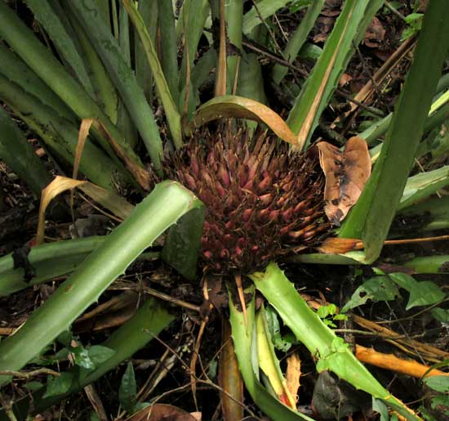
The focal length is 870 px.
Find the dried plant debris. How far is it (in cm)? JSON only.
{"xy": [344, 176], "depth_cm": 100.7}
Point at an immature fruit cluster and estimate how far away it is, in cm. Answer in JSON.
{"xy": [251, 196], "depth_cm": 94.8}
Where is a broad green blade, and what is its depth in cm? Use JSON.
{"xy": [320, 337], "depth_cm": 88.2}
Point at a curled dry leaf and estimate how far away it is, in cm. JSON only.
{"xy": [241, 112], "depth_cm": 93.0}
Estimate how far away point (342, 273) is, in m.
1.003
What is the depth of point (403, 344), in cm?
98.4
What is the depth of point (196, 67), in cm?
110.4
